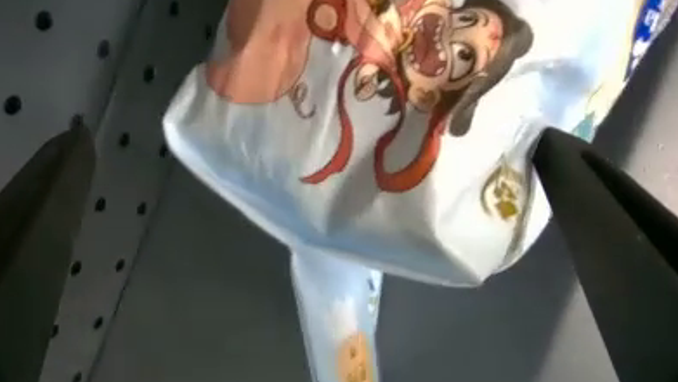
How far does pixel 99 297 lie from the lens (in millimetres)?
229

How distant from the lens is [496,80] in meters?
0.101

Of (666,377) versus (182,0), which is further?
(182,0)

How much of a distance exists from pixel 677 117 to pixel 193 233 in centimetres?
17.9

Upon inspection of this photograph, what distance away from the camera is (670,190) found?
0.186m

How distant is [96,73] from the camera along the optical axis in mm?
188

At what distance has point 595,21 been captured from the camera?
4.44 inches

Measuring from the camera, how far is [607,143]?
0.192m

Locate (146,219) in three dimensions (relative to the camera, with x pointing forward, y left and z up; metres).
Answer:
(0.237, 0.082, -0.012)

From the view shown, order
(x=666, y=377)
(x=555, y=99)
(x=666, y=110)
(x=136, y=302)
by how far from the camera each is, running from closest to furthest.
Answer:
1. (x=666, y=377)
2. (x=555, y=99)
3. (x=666, y=110)
4. (x=136, y=302)

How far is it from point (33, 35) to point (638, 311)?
16.8 cm

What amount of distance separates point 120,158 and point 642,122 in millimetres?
180

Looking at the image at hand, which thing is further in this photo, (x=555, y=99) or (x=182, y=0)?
(x=182, y=0)

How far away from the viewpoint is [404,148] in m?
0.102

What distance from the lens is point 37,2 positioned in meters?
0.160

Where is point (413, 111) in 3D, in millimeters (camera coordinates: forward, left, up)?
(101, -13, 14)

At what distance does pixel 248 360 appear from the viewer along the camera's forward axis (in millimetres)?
225

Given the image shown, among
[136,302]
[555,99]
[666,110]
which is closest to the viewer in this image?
[555,99]

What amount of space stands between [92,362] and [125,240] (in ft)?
0.186

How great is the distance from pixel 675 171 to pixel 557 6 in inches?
4.18

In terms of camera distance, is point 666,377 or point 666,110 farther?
point 666,110

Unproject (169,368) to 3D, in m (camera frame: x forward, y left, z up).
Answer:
(0.236, 0.072, -0.075)

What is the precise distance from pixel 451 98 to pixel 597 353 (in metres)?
0.127
